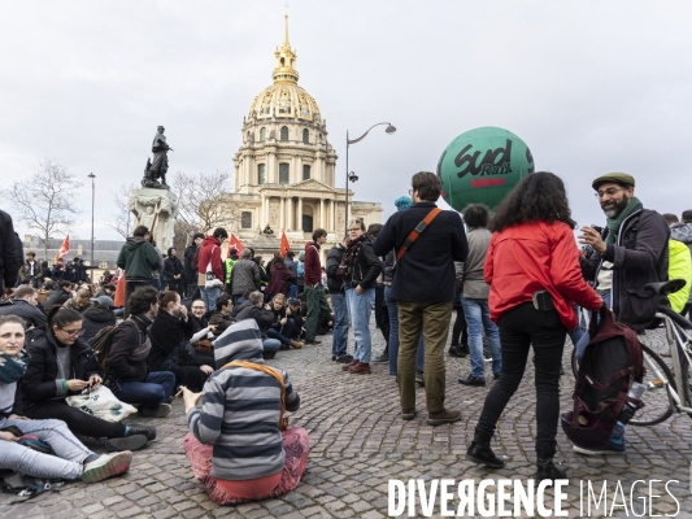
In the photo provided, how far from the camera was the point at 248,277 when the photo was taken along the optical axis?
9672 mm

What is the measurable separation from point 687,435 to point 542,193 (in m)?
2.25

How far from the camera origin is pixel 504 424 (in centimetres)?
428

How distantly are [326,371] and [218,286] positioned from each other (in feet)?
13.4

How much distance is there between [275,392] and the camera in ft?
9.94

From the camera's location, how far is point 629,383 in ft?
10.6

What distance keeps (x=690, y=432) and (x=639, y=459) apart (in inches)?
32.0

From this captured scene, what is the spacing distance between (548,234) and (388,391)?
3010 mm

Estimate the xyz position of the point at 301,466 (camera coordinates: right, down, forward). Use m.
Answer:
(-0.28, 1.29, 3.29)

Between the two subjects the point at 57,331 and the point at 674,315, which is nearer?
the point at 674,315

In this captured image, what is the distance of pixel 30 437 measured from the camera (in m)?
3.54

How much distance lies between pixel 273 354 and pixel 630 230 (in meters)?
5.79

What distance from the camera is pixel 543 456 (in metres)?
3.15

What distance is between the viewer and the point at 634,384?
3.46 metres

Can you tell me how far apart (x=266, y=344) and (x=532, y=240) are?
18.4ft

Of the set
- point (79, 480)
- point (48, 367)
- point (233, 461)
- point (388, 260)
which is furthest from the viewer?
point (388, 260)

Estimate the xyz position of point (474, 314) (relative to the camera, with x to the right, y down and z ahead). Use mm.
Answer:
(1469, 631, 6067)

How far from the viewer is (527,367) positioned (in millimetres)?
6892

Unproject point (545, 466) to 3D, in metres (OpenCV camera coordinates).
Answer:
(1.18, 1.22, 3.13)

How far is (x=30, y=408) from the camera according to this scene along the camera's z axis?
3.98m

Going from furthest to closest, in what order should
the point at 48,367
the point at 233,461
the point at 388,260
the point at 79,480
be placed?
the point at 388,260
the point at 48,367
the point at 79,480
the point at 233,461

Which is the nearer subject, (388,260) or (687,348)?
(687,348)

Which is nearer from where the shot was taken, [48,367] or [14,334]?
[14,334]
